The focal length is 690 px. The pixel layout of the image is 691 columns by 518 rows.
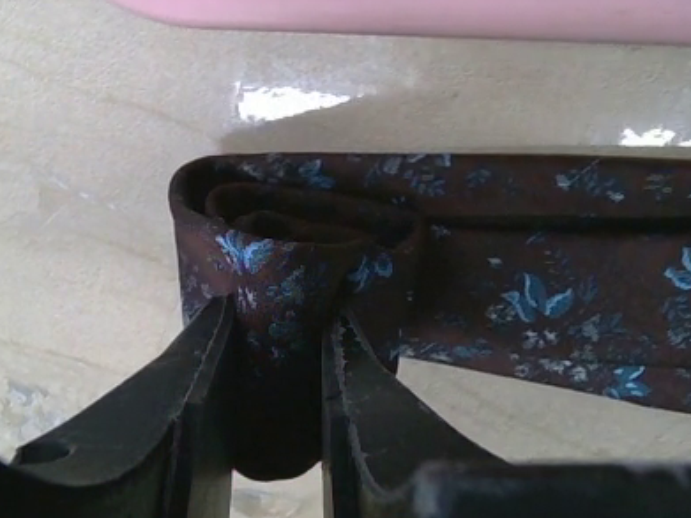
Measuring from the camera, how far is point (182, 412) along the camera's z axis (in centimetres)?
8.9

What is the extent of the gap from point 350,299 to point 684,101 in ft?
0.27

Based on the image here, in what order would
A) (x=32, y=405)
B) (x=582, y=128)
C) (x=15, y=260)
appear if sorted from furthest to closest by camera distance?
(x=32, y=405) > (x=15, y=260) > (x=582, y=128)

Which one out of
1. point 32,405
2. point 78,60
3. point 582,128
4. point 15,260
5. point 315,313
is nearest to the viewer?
point 315,313

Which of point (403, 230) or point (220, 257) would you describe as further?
point (403, 230)

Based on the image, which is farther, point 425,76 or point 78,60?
point 78,60

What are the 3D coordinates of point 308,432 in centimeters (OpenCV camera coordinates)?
(-0.7, 3.3, 13.6)

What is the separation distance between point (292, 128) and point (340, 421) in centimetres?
9.8

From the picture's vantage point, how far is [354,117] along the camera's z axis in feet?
0.54

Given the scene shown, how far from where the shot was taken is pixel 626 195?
0.15m

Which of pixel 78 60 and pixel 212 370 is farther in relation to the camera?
pixel 78 60

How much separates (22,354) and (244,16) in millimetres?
195

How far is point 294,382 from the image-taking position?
0.430 ft

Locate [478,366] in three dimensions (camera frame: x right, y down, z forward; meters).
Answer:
(0.033, 0.027, 0.177)

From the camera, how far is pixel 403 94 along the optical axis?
0.523 feet

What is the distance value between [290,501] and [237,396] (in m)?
0.11

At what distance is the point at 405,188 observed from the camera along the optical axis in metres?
0.16

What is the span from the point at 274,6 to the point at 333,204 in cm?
9.3

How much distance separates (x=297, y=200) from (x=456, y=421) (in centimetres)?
7.9

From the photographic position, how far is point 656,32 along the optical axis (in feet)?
0.21

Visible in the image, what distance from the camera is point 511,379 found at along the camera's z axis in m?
0.19

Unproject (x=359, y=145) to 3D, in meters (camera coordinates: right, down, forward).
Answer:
(0.003, -0.028, 0.168)

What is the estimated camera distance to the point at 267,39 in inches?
6.37
